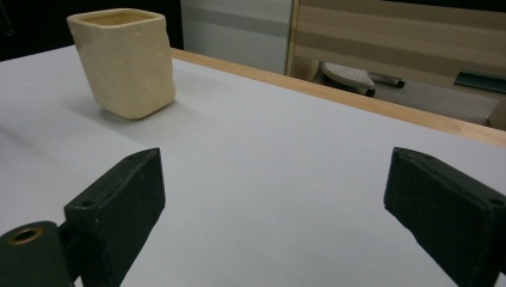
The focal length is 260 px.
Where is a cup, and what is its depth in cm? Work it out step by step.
Position in the image: (124, 60)
Endpoints: (85, 71), (170, 54)
Span in pixels = √((170 − 85)² + (71 − 54)²) = 87 px
Physical span ≈ 9.8 cm
Distance from the camera = focal length × physical span ÷ span in pixels = 260 × 9.8 ÷ 87 = 29.3 cm
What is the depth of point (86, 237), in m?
0.061
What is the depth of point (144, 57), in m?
0.283
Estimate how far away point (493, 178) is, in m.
0.258
